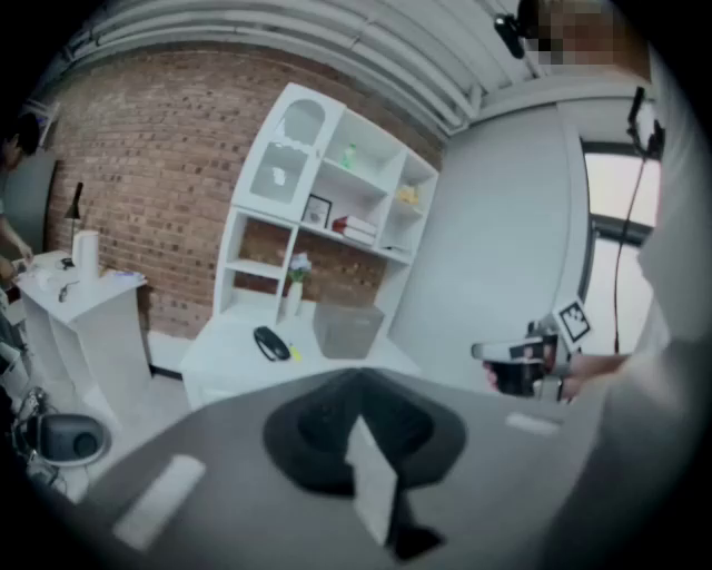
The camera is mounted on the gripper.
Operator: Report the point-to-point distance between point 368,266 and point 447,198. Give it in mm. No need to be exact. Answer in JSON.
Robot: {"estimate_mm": 922}
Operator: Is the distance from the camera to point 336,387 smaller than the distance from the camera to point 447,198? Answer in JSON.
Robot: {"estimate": true}
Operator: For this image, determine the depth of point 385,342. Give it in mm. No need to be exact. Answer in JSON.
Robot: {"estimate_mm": 1010}
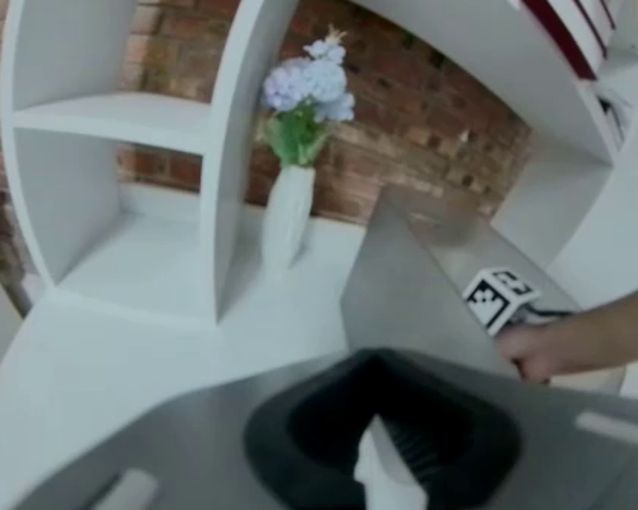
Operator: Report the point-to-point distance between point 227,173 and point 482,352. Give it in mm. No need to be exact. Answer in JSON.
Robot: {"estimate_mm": 278}
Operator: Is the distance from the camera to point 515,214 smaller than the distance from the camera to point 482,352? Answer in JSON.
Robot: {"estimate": false}
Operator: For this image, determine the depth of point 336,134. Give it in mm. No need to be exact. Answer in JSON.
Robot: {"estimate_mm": 465}
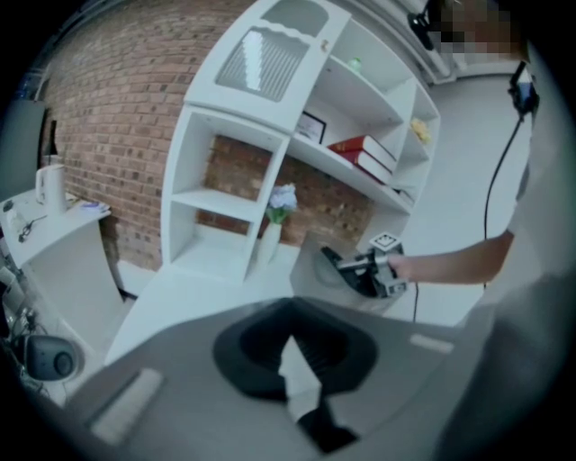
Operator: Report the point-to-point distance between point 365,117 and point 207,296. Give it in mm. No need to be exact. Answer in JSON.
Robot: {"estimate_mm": 966}
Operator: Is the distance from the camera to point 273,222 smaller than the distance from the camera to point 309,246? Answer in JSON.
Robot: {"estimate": false}
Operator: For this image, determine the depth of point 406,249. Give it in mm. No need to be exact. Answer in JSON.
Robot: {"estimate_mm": 560}
